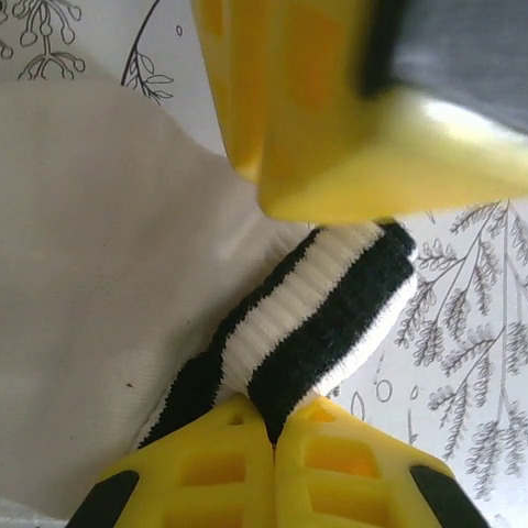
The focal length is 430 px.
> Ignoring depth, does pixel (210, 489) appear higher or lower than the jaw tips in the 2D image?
lower
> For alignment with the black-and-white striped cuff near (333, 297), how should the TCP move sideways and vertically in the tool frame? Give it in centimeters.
1.1 right; 3.1 up
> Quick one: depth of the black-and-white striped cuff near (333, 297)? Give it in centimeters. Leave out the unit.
8.2
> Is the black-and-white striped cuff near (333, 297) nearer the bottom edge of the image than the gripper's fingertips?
no
